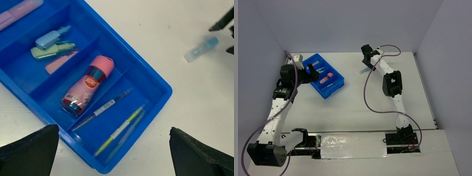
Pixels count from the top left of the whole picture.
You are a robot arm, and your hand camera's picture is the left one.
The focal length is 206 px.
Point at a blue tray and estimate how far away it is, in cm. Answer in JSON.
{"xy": [160, 87], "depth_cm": 38.4}
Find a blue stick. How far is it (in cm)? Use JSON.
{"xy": [52, 37], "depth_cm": 38.6}
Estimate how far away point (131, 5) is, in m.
0.500
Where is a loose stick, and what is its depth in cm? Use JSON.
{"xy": [201, 49], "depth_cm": 51.9}
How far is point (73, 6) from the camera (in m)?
0.379
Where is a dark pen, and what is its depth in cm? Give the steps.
Pixel: (102, 108)
Edges: (73, 130), (132, 88)
Span in pixels = sqrt((132 - 73)**2 + (130 - 88)**2) = 72 px
Real span ~ 14.9 cm
Depth = focal length * real span / span in pixels = 206 * 14.9 / 72 = 42.6 cm
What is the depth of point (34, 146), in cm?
11.0
